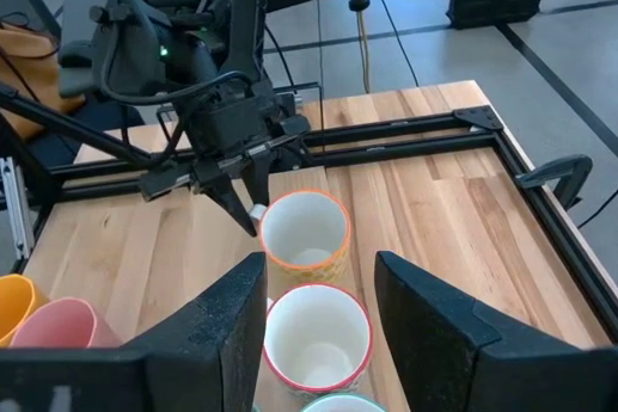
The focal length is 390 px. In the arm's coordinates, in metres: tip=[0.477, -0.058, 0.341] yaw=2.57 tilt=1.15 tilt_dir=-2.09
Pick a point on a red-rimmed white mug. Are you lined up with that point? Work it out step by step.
Red-rimmed white mug: at (319, 334)
Spot straight below the gripper: below the picture
Gap right in the picture ≈ -0.013 m
Gap up in the picture ≈ 0.102 m
Picture right, in the arm's axes = (cos(yaw), sin(yaw)) = (cos(2.57), sin(2.57)) = (-0.841, 0.541)
Picture up, in the arm's axes = (-sin(yaw), cos(yaw)) = (-0.541, -0.841)
Move = gap right · picture right + gap up · picture up = -0.013 · (-0.841, 0.541) + 0.102 · (-0.541, -0.841) = (-0.044, -0.093) m
Target = tip + move = (0.477, -0.058) + (-0.044, -0.093) = (0.433, -0.151) m
Length of the move = √((-0.044)² + (-0.093)²) = 0.103 m
Lined up (within 0.02 m)? 0.103 ≥ 0.02, so no
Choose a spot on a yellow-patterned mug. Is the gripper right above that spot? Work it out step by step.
Yellow-patterned mug: at (304, 221)
Spot straight below the gripper: below the picture
Gap right in the picture ≈ -0.020 m
Gap up in the picture ≈ 0.197 m
Picture right, in the arm's axes = (cos(yaw), sin(yaw)) = (cos(2.57), sin(2.57)) = (-0.841, 0.541)
Picture up, in the arm's axes = (-sin(yaw), cos(yaw)) = (-0.541, -0.841)
Move = gap right · picture right + gap up · picture up = -0.020 · (-0.841, 0.541) + 0.197 · (-0.541, -0.841) = (-0.090, -0.176) m
Target = tip + move = (0.477, -0.058) + (-0.090, -0.176) = (0.387, -0.234) m
Length of the move = √((-0.090)² + (-0.176)²) = 0.198 m
Lined up (within 0.02 m)? 0.198 ≥ 0.02, so no
